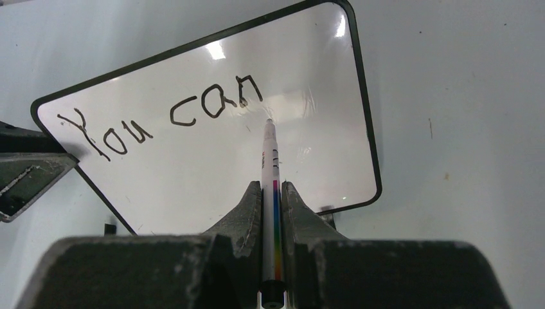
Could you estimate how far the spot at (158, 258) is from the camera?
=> about 3 centimetres
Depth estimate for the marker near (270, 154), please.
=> about 16 centimetres
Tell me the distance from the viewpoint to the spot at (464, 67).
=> about 32 centimetres
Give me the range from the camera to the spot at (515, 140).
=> about 29 centimetres
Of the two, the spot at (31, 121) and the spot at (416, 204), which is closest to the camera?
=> the spot at (416, 204)
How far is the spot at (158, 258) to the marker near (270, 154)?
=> about 13 centimetres
